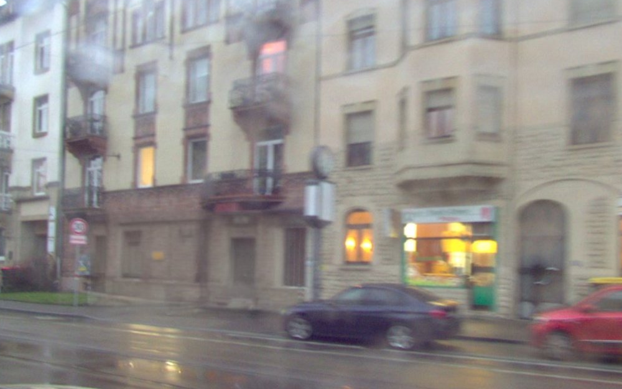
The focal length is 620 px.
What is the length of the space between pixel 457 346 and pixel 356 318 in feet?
8.27

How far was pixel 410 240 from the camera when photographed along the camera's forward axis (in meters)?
21.1

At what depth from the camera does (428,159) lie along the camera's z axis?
20008 millimetres

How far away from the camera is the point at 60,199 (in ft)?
108

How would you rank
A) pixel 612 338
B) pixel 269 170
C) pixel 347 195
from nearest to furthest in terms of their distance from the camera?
pixel 612 338
pixel 347 195
pixel 269 170

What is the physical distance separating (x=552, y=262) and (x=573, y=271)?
0.76m

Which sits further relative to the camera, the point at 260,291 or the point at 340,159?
the point at 340,159

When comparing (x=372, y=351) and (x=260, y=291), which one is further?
(x=260, y=291)

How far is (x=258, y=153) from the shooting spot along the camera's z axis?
85.5ft

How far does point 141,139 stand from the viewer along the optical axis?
29.7 m

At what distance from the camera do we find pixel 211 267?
26595 mm

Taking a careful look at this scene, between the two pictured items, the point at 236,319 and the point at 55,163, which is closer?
the point at 236,319

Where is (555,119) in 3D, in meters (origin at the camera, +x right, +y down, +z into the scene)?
(7.25, -2.14, 19.11)

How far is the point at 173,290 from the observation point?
27.4 m

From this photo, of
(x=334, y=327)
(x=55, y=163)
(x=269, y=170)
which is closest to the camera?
(x=334, y=327)

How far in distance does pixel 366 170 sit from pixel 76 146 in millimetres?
16826

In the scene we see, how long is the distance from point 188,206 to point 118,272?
5533 millimetres

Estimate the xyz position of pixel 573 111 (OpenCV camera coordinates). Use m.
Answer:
(7.73, -2.35, 19.05)

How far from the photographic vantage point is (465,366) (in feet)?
37.1

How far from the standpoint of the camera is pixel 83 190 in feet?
105

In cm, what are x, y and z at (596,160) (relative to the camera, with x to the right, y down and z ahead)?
(815, -91, 1836)

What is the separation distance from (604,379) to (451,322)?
3.13 m

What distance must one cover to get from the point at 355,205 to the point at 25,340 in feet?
42.8
